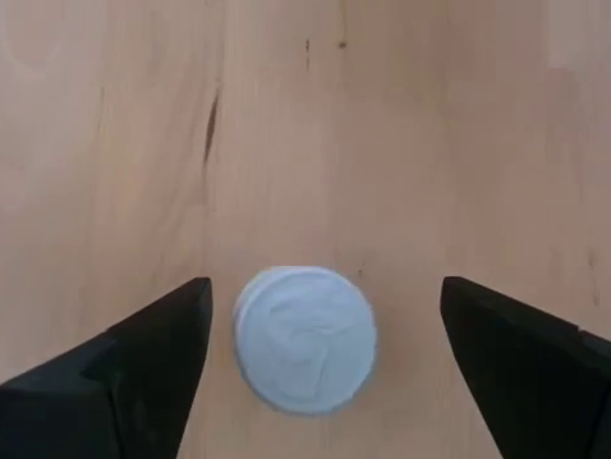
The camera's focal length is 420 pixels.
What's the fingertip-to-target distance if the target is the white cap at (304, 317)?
The fingertips are 22 millimeters from the white cap at (304, 317).

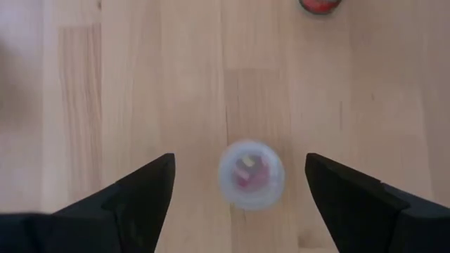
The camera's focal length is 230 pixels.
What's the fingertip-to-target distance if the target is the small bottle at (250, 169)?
The fingertips are 3 millimeters from the small bottle at (250, 169).

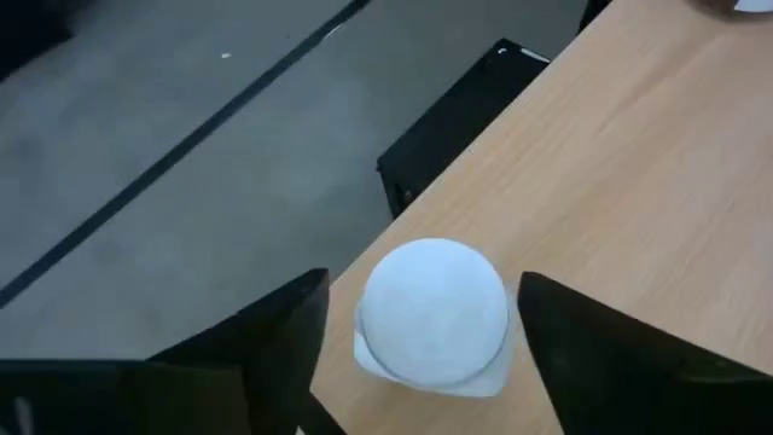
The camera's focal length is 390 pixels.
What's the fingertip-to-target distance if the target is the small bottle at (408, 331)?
The fingertips are 13 millimeters from the small bottle at (408, 331).

